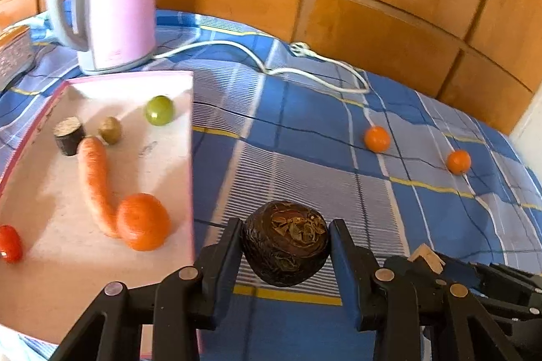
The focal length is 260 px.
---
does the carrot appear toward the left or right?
Left
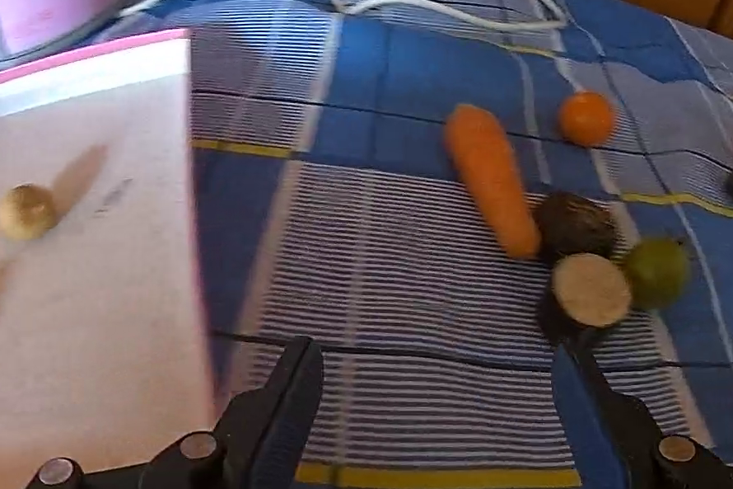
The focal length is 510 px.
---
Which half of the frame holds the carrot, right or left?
Right
